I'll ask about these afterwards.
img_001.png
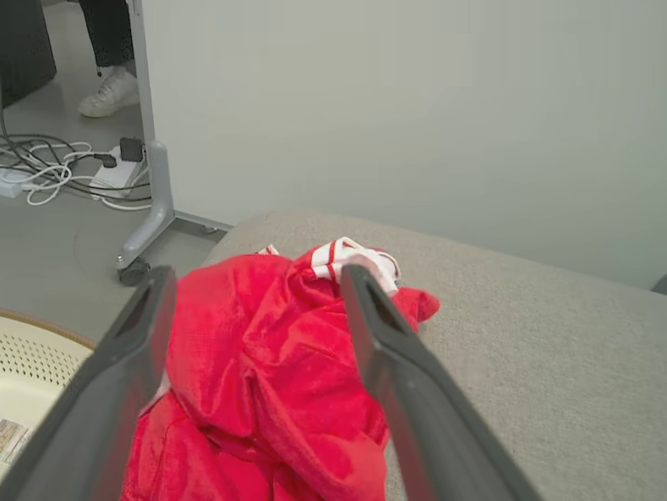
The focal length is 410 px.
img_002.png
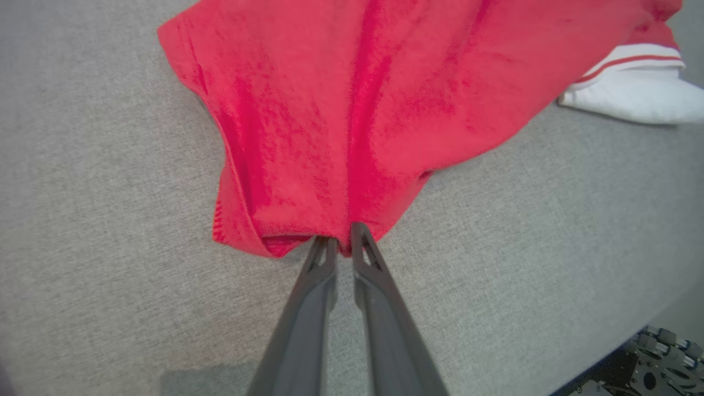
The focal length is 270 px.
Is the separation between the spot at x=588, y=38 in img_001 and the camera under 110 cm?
yes
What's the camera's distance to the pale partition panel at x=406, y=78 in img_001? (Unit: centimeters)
about 62.4 cm
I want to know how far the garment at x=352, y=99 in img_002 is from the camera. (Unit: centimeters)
about 14.6 cm
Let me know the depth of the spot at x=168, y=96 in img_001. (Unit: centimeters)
about 71.6 cm
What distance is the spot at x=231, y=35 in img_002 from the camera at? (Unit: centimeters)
about 15.4 cm
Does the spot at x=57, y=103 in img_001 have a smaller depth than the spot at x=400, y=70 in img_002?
no
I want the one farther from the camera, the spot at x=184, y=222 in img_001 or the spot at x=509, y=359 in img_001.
the spot at x=184, y=222 in img_001
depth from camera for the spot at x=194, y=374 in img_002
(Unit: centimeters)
about 12.5 cm
